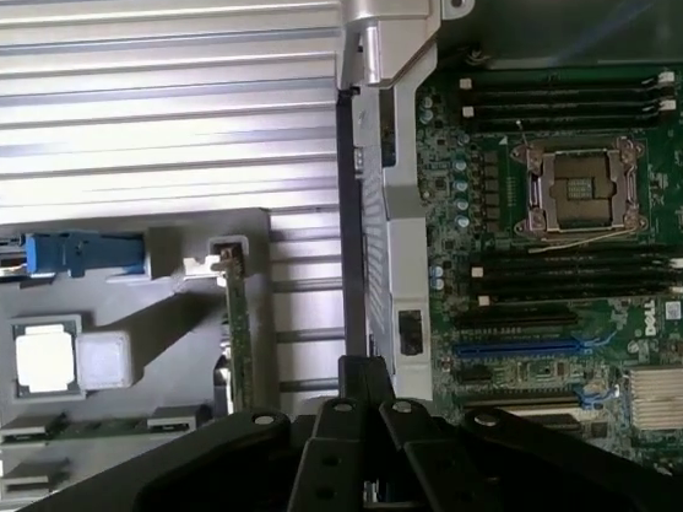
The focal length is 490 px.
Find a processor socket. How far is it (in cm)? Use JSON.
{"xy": [581, 192], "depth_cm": 36.1}
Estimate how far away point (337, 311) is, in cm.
38.2
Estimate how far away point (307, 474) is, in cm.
8.1
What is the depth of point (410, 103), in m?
0.23
